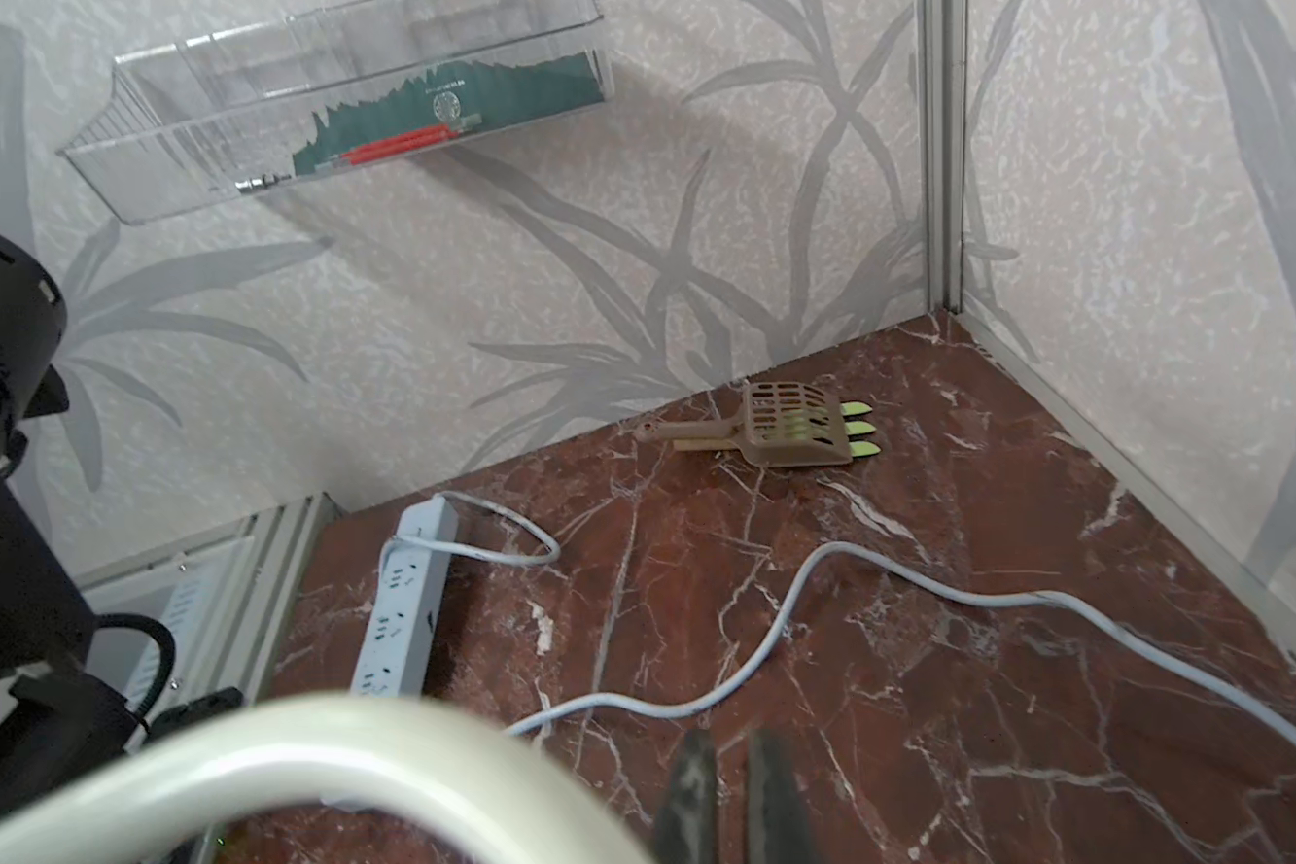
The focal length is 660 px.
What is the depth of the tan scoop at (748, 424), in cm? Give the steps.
Physical span ≈ 19.0 cm
Edges: (642, 424), (845, 424)
Span in the image = 845 − 642 = 203 px
Distance from the camera = focal length × physical span / span in the image = 660 × 19.0 / 203 = 61.8 cm
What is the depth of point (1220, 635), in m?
0.419
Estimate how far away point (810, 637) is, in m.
0.477
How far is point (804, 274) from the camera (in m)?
0.724
